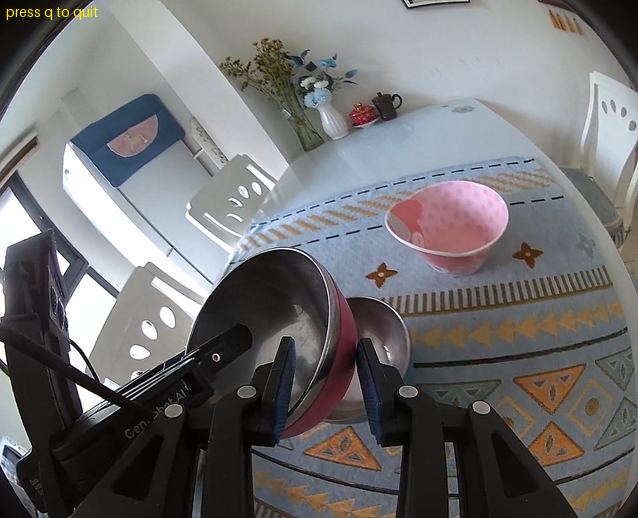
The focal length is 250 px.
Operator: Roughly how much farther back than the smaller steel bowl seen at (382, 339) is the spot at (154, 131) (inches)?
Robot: 24.4 inches.
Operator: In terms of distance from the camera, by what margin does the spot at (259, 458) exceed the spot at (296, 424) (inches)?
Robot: 5.0 inches.
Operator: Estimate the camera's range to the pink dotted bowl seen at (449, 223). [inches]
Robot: 11.7 inches.
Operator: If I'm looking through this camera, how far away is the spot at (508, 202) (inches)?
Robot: 11.0 inches.
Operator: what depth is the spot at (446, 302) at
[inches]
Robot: 9.9 inches.
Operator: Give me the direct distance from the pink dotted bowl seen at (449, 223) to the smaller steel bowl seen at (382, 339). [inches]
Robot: 7.8 inches.
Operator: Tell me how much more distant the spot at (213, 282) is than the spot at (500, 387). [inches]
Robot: 40.7 inches.
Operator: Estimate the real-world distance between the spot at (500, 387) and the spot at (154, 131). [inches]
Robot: 58.0 inches.
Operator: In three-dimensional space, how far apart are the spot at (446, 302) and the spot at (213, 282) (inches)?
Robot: 46.6 inches.
